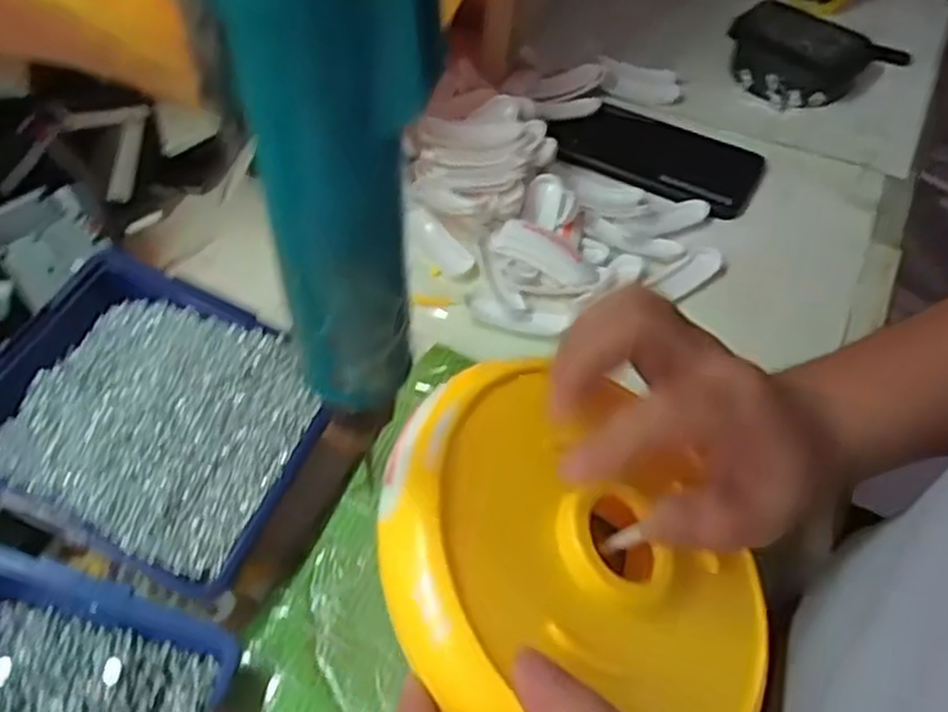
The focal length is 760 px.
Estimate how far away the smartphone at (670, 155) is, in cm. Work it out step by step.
Opposite edges: (553, 122), (755, 193)
Physical size across the view ≈ 16.2 cm
Size in the image = √((755 − 553)² + (193 − 122)²) = 214 px
Depth = focal length × physical size ÷ size in the image = 760 × 16.2 ÷ 214 = 57.5 cm
